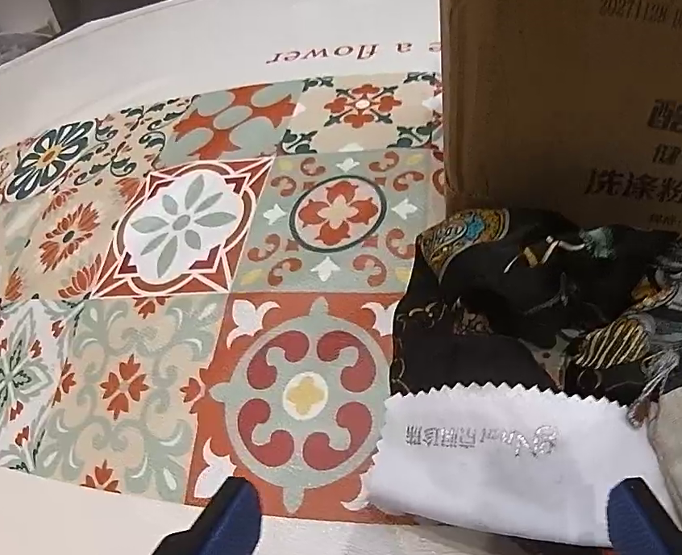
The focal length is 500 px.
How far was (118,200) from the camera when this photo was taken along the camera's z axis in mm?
306

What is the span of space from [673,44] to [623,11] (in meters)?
0.02

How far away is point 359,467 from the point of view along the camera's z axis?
0.578ft

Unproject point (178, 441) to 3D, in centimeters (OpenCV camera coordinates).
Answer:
(-7.2, 6.7, 19.6)

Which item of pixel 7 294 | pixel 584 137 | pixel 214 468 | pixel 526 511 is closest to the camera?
pixel 526 511

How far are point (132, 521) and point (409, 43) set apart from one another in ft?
1.22

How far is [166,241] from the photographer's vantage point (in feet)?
0.89

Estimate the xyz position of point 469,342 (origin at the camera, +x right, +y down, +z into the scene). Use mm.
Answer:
(44, 22, 166)

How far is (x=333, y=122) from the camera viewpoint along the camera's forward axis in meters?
0.31

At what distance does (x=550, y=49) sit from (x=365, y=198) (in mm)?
143

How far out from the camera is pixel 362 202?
25.8cm

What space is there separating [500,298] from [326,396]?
82 mm

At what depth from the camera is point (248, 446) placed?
0.19 m

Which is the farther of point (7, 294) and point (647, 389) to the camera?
point (7, 294)

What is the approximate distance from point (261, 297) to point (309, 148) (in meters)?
0.11

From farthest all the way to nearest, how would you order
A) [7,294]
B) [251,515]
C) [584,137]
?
[7,294]
[584,137]
[251,515]

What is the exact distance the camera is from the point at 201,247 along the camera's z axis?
26.1 centimetres

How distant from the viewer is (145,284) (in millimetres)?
254

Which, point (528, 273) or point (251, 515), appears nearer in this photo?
point (251, 515)

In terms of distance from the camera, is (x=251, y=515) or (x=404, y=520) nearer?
(x=251, y=515)

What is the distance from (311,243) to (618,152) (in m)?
0.15

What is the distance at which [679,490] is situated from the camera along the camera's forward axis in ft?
0.39

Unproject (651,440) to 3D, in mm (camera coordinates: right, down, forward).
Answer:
(98, 51, 130)
